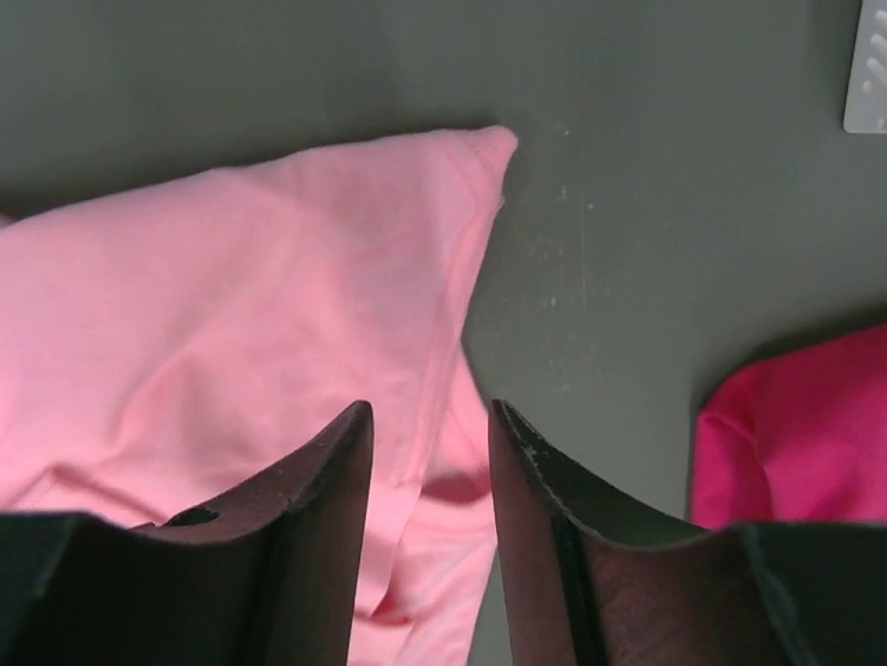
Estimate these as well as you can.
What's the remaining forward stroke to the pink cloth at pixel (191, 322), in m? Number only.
0.043

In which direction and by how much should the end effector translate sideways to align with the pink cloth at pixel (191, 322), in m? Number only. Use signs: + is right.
-0.082

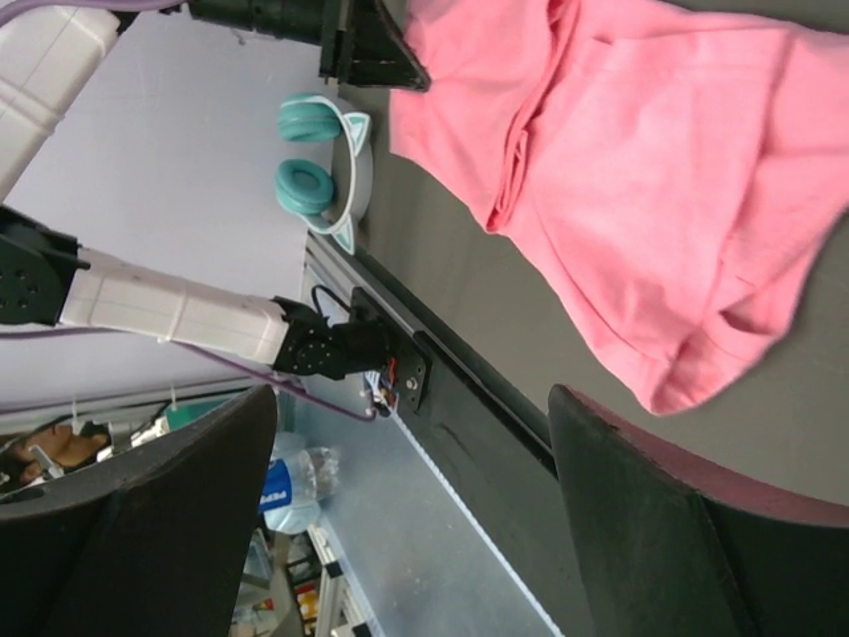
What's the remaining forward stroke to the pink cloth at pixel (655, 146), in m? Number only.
0.191

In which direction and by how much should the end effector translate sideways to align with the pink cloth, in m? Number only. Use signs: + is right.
0.139

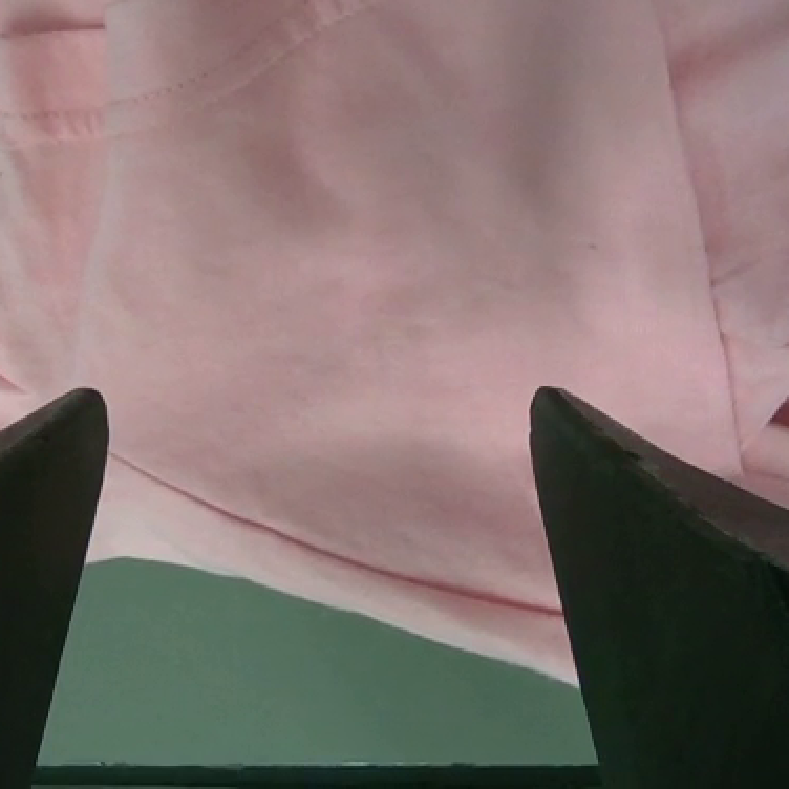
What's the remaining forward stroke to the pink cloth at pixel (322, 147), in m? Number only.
0.056

